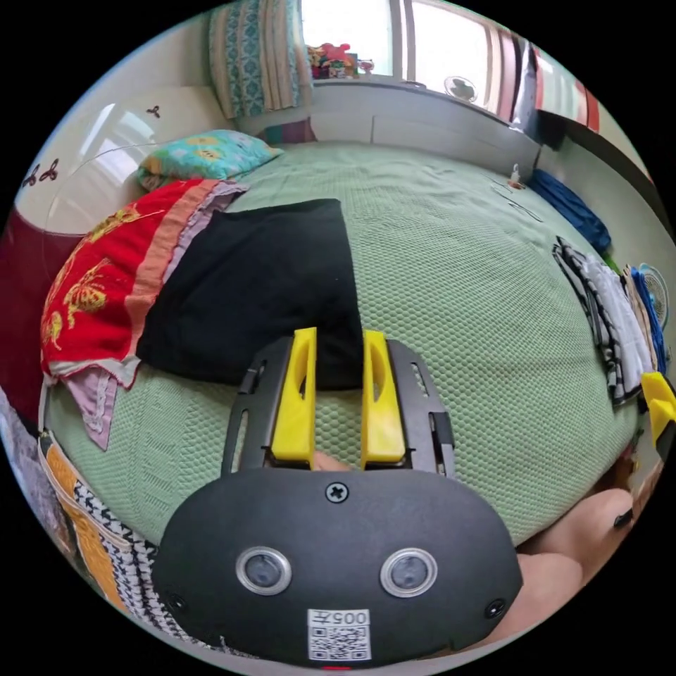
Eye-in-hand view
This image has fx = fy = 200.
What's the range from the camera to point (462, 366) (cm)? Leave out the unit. 18.6
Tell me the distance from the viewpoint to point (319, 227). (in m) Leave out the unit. 0.292
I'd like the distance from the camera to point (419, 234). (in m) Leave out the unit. 0.287
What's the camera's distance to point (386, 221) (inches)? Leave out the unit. 12.0
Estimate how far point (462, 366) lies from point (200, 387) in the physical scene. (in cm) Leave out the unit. 28.7
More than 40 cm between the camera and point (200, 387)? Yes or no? No
